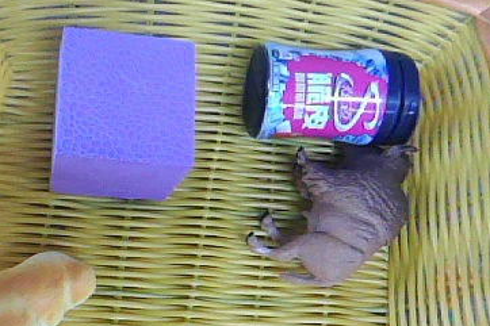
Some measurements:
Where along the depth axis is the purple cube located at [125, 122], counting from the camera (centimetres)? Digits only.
28.7
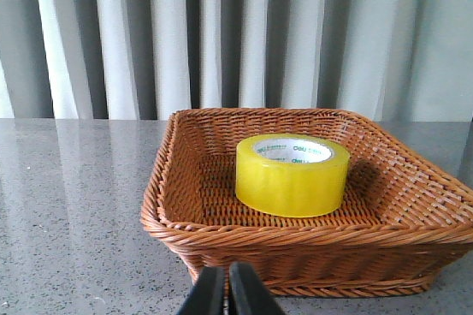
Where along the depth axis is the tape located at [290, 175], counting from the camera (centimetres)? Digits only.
37.4
